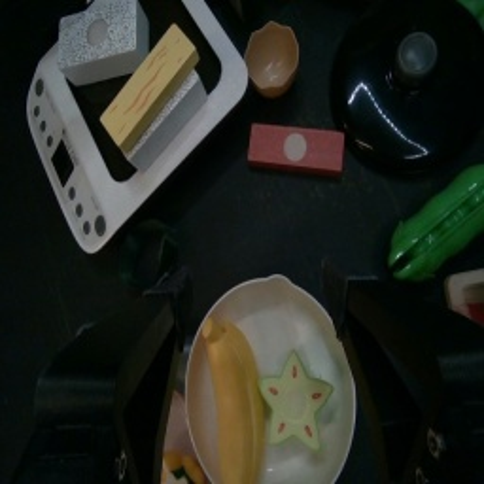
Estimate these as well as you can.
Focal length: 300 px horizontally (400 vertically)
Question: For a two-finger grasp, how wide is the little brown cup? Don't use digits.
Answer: four centimetres

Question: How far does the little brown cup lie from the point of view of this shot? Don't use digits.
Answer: twenty-five centimetres

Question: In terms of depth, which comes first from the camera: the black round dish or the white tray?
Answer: the black round dish

